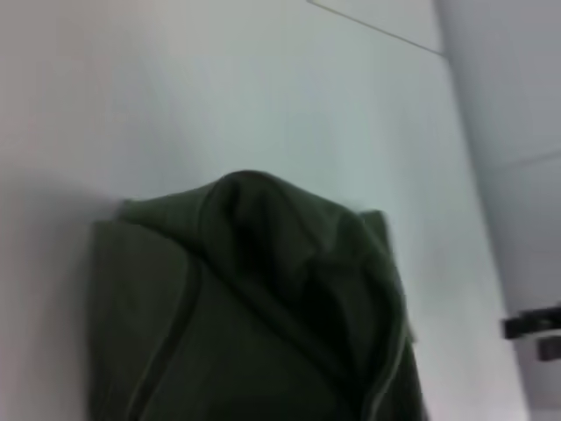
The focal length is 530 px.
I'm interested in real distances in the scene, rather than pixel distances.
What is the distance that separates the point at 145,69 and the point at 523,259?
27.22 inches

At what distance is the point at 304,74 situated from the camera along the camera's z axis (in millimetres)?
515

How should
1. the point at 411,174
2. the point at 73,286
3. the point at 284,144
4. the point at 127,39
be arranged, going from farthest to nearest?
1. the point at 411,174
2. the point at 284,144
3. the point at 127,39
4. the point at 73,286

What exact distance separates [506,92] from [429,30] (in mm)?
152

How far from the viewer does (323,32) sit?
1.844ft

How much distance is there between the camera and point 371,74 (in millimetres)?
627

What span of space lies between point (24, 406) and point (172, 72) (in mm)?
235

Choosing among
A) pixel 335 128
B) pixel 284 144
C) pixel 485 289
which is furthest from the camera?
pixel 485 289

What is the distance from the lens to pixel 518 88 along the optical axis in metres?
0.812

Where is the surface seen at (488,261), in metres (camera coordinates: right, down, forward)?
(0.315, 0.071, 0.792)

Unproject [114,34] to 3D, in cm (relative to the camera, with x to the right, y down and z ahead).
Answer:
(-10.4, -11.6, 35.0)

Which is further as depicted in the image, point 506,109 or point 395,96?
point 506,109

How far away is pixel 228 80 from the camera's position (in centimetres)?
42.7

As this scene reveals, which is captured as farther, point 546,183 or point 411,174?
point 546,183

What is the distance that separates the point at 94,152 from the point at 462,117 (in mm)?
673

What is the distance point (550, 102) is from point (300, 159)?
50.1 cm

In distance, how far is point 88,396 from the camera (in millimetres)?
279

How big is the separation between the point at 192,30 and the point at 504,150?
599 mm

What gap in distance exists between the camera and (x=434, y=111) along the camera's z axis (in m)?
0.755

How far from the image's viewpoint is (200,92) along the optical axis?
0.399m

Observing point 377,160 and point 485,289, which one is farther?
point 485,289

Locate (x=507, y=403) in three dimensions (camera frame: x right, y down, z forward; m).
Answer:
(0.314, 0.256, 0.725)

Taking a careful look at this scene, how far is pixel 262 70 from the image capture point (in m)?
0.465
